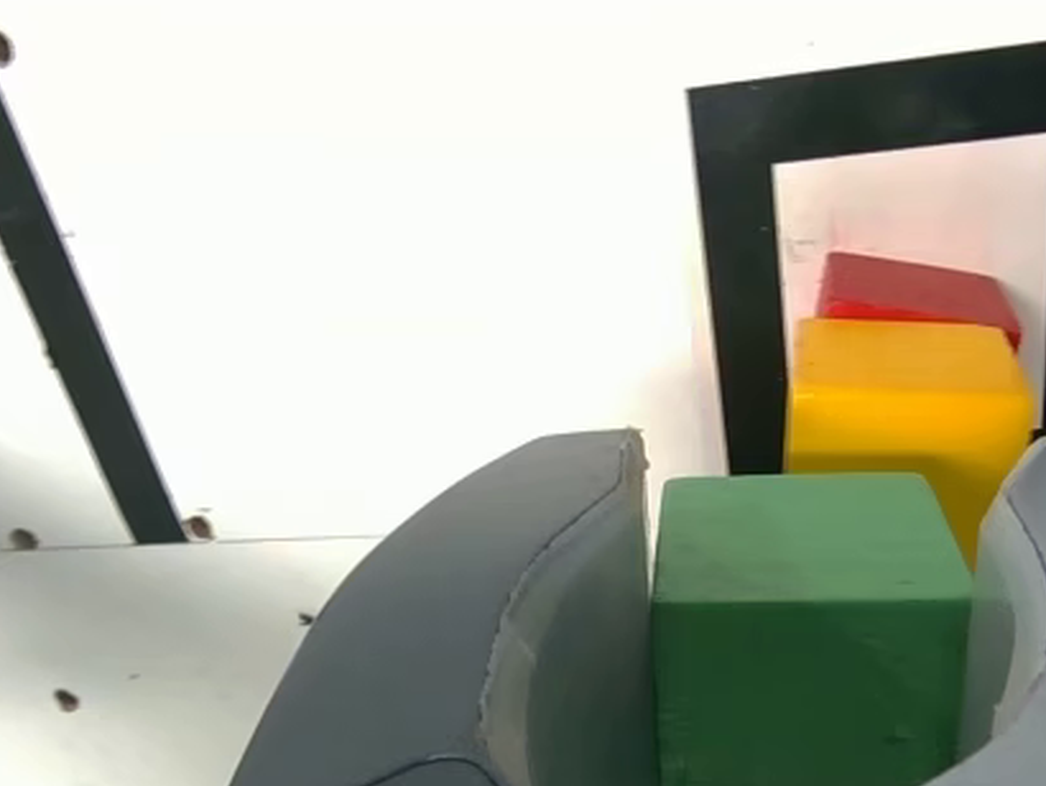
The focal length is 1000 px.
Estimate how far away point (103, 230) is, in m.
0.26
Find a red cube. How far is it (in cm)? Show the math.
Pixel: (924, 294)
Endpoints: (822, 281), (1018, 317)
Size in the image = √((1018 − 822)² + (317 − 281)²) = 199 px
Real size ≈ 4.2 cm
Depth = focal length × real size ÷ size in the image = 1000 × 4.2 ÷ 199 = 21.1 cm
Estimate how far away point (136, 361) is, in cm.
27.8
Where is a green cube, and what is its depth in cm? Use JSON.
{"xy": [812, 646], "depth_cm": 11.9}
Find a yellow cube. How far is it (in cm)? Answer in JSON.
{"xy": [909, 414], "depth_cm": 16.9}
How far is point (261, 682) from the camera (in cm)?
33.2
